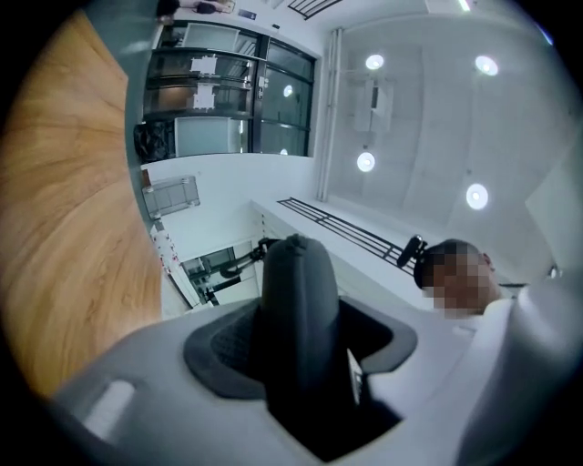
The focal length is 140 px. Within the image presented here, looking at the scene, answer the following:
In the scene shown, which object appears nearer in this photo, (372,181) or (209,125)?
(209,125)

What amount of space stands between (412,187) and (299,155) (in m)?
3.114

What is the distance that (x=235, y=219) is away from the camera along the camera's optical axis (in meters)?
3.018

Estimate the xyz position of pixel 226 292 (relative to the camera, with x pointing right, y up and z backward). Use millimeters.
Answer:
(-2211, -1879, -3797)

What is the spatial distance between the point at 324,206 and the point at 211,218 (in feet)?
9.320

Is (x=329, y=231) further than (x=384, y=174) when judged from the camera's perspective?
No

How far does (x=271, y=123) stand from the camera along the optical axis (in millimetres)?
2779

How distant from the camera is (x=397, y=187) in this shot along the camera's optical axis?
9.544ft

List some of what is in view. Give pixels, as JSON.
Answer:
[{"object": "case", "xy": [299, 291]}]

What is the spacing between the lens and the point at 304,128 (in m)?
3.329

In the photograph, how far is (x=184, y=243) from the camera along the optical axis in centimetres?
240.6

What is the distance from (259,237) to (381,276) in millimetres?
3010

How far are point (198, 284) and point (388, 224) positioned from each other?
17.087ft

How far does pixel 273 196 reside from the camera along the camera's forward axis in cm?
343.1

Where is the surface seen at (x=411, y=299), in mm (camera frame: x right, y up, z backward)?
(1137, -680, -1067)

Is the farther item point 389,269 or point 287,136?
point 287,136

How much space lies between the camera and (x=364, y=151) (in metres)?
3.208

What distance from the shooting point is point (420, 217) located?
103.63 inches
